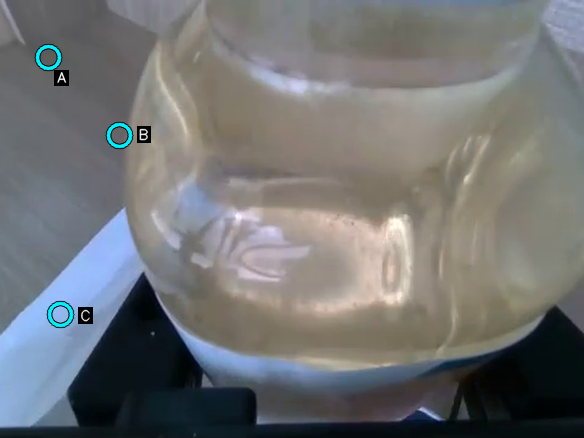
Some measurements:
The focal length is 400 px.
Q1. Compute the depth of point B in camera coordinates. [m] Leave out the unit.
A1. 0.458

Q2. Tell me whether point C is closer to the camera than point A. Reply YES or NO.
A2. YES.

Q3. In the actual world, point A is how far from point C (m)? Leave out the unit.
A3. 0.450

